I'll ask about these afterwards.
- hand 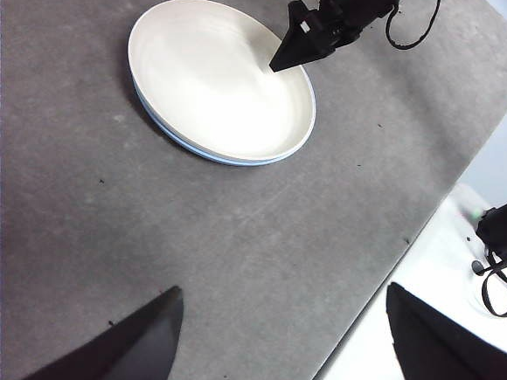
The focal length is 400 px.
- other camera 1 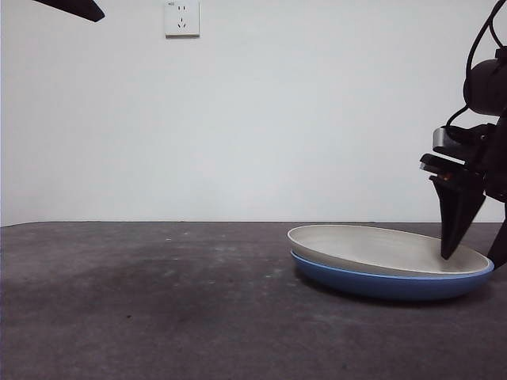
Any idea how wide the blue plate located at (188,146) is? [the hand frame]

21 centimetres

